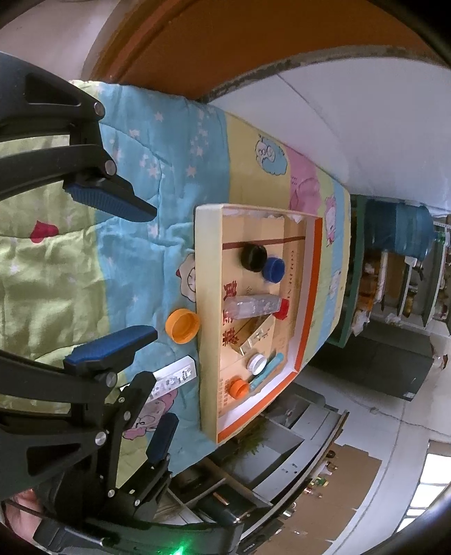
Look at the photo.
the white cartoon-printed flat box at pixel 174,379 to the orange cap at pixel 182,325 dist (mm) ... 54
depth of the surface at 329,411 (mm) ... 1108
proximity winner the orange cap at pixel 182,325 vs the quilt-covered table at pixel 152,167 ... quilt-covered table
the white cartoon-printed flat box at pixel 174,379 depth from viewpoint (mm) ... 181
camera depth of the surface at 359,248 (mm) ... 824
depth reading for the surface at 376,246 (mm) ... 804
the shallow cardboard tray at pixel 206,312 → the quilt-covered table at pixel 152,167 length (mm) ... 125
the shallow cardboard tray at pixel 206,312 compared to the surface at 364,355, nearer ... shallow cardboard tray at pixel 206,312
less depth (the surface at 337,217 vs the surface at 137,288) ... surface at 137,288
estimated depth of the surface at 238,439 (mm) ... 1033
